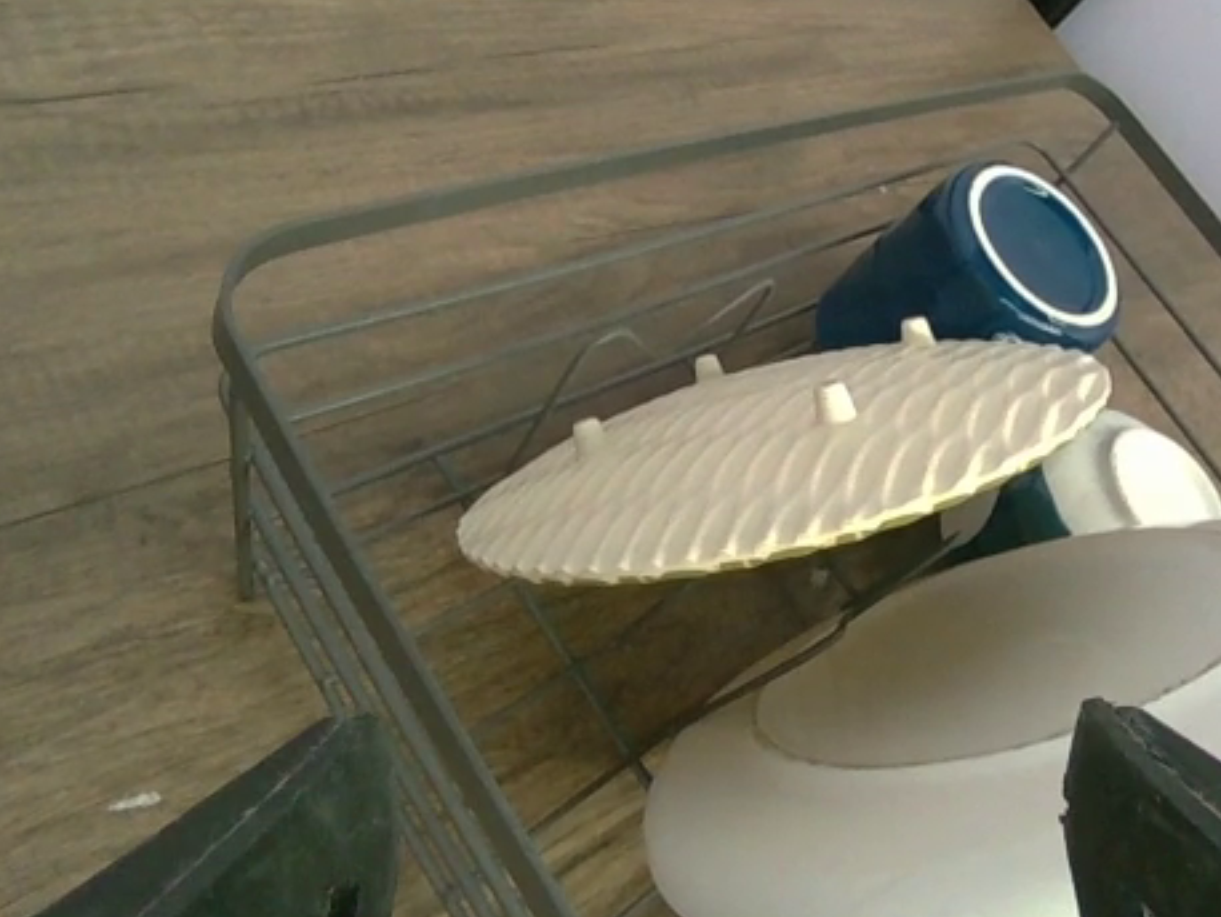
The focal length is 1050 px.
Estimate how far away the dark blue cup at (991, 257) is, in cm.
39.0
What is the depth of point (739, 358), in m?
0.424
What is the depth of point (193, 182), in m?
0.336
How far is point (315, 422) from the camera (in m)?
0.316
